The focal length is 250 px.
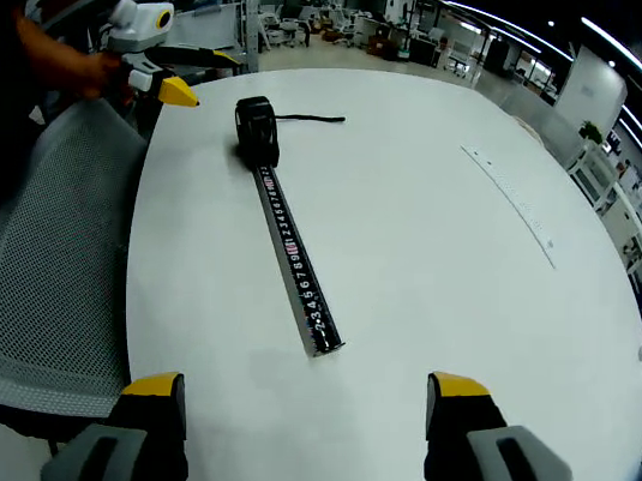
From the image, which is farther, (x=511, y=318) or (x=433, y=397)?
(x=511, y=318)

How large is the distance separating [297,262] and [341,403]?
13.4cm

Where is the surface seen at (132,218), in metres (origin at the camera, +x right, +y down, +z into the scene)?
(-0.241, -0.033, 0.261)

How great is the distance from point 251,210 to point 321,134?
0.19 metres

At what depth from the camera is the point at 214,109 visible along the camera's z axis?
431 millimetres

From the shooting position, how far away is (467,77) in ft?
12.30

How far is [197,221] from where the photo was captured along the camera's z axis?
0.875ft

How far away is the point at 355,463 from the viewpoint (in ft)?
0.48

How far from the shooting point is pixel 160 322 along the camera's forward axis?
196 millimetres

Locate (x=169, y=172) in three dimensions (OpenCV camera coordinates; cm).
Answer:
(-21.8, -10.4, 31.4)

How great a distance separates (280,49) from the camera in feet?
10.79

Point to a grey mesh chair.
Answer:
[53,263]

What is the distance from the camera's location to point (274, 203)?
0.28 meters

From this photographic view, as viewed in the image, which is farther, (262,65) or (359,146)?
(262,65)

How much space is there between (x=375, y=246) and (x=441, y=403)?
7.98 inches

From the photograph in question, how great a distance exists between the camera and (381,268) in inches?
10.06

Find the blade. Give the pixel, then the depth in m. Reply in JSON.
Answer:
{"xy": [294, 260], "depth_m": 0.236}

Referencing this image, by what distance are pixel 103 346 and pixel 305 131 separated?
40.5 centimetres

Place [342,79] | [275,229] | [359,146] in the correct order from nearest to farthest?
[275,229], [359,146], [342,79]
